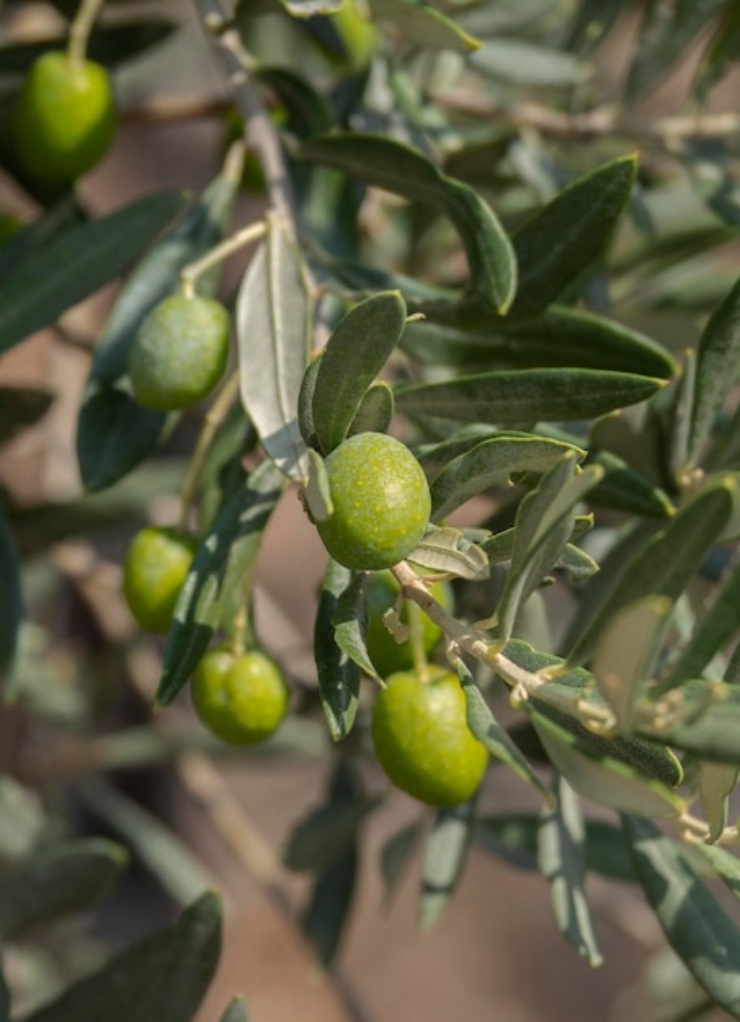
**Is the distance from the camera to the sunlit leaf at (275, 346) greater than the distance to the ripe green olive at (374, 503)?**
Yes.

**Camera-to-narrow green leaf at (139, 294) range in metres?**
0.326 meters.

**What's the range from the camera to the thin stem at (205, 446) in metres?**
0.302 meters.

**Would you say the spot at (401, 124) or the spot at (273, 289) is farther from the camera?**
The spot at (401, 124).

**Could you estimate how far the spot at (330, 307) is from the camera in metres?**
0.320 meters.

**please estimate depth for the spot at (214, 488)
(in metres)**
0.314 meters.

